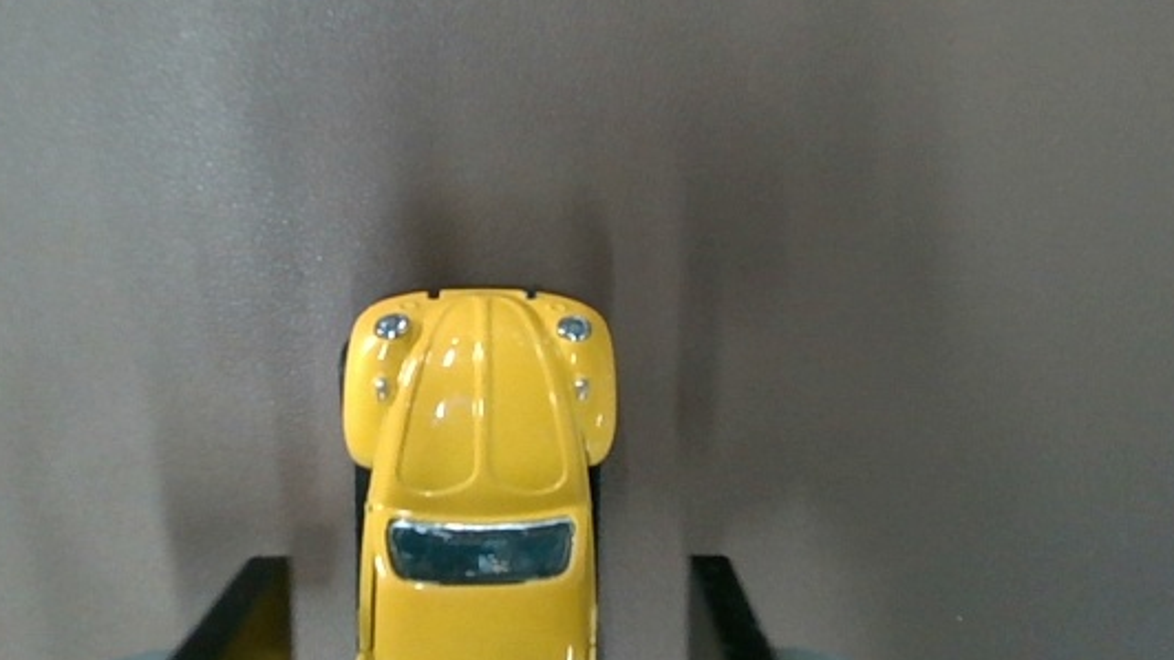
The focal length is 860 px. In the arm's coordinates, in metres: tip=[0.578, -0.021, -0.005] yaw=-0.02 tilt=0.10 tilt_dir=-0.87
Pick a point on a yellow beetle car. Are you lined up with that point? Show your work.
Yellow beetle car: pixel (475, 544)
Going straight down, the gripper lands at: (489, 586)
Offset right in the picture ~ -0.001 m
Offset up in the picture ~ 0.025 m
Picture right, in the arm's axes = (cos(yaw), sin(yaw)) = (cos(-0.02), sin(-0.02)) = (1.000, -0.020)
Picture up, in the arm's axes = (-sin(yaw), cos(yaw)) = (0.020, 1.000)
Move = offset right * picture right + offset up * picture up = -0.001 * (1.000, -0.020) + 0.025 * (0.020, 1.000) = (-0.001, 0.025) m
New position = tip + move = (0.578, -0.021) + (-0.001, 0.025) = (0.577, 0.004) m
Length of the move = sqrt((-0.001)**2 + 0.025**2) = 0.025 m
Lined up (within 0.02 m)? 0.025 >= 0.02, so no
